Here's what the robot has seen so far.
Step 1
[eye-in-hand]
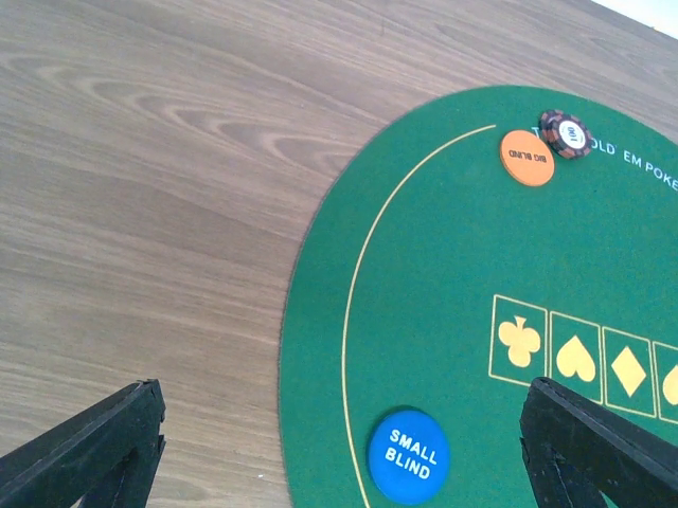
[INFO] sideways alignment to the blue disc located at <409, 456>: right: 4 cm
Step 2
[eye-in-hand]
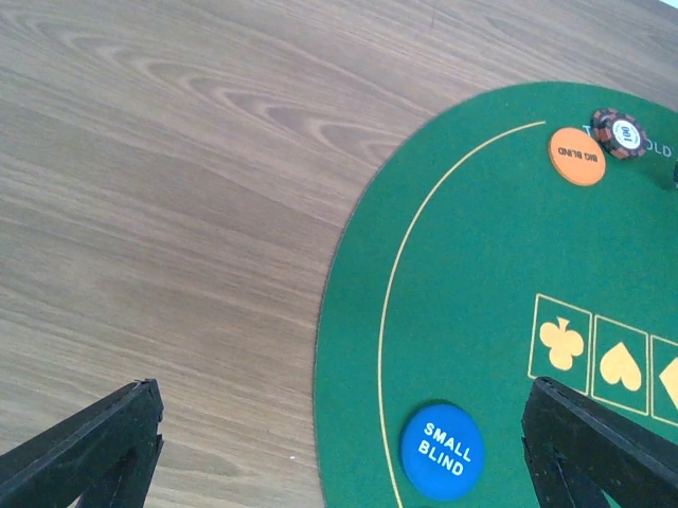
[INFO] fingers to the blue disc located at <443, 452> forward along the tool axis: 8 cm
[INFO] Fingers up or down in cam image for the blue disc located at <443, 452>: down
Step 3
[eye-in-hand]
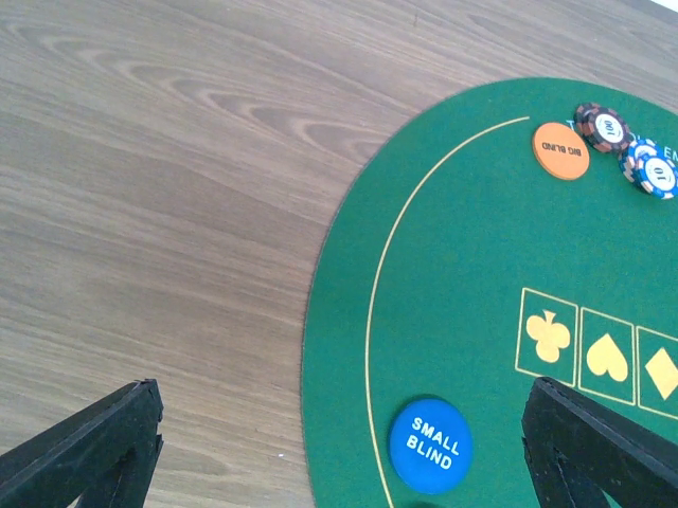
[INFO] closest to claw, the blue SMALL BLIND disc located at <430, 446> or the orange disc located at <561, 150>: the blue SMALL BLIND disc
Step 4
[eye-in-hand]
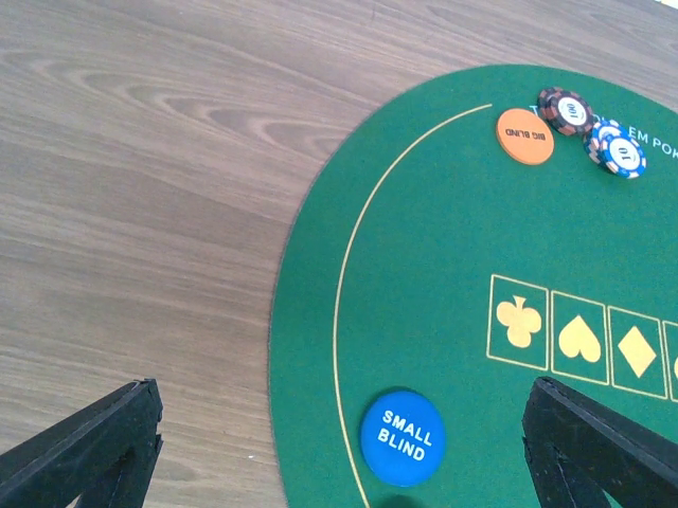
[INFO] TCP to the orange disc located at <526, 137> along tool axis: 26 cm
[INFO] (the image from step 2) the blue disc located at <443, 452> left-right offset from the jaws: right: 6 cm
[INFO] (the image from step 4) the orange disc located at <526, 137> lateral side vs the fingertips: right
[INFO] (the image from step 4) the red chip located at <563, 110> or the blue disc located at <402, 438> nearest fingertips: the blue disc
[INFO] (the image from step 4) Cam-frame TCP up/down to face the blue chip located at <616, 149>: up
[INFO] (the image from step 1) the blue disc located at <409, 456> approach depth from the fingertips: 9 cm
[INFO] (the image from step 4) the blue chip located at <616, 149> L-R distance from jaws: right: 22 cm
